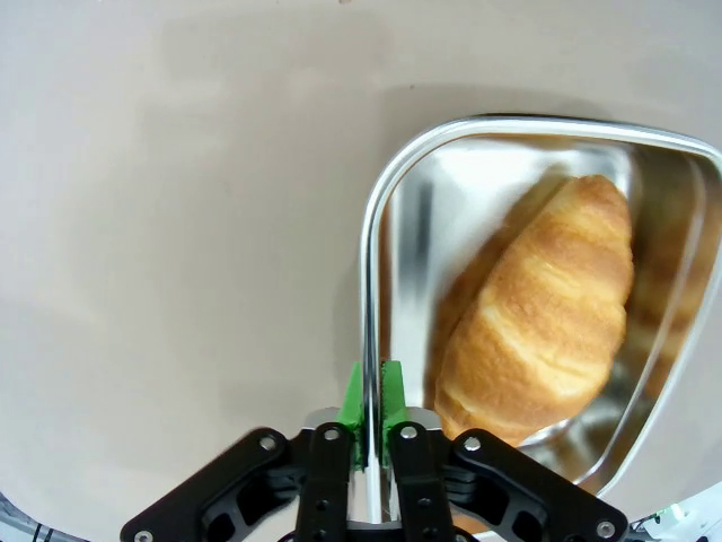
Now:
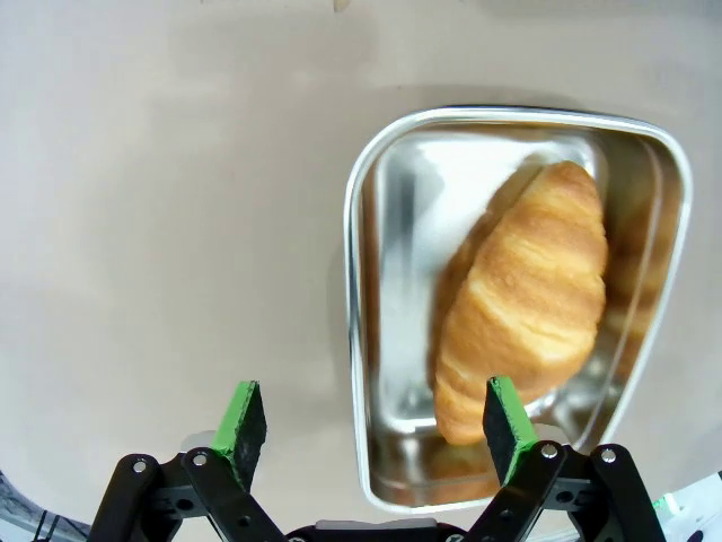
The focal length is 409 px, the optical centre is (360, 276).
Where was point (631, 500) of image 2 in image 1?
on the gripper
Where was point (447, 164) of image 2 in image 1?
[463, 173]
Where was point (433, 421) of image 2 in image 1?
hidden
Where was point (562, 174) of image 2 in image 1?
[592, 190]
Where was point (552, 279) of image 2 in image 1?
[576, 309]
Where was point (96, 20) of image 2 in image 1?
[79, 21]
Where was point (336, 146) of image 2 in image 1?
[339, 153]
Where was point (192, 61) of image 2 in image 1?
[179, 62]
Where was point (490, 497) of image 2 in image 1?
hidden
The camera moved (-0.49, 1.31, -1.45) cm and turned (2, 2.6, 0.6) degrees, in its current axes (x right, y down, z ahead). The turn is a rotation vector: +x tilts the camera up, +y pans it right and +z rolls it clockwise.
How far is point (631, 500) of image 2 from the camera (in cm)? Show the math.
Match in image 1: it moves with the camera, so can't triangulate
Depth ≈ 6.9 cm
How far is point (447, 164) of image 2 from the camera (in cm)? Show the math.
Match in image 1: (463, 173)
Lens distortion: small
Without the rotation = (463, 173) rotated by (-2, -2.6, -0.6) degrees = (442, 188)
Parallax in y = 188 - 164 = 24 px
Pixels from centre = 188 - 276 = -88 px
Depth = (focal length × move down - pixels from centre × move ahead) / parallax = (409 × 1.31 - (-88) × (-1.45)) / 24 = (535.79 - 127.6) / 24 = 408.19 / 24 = 17.0 cm
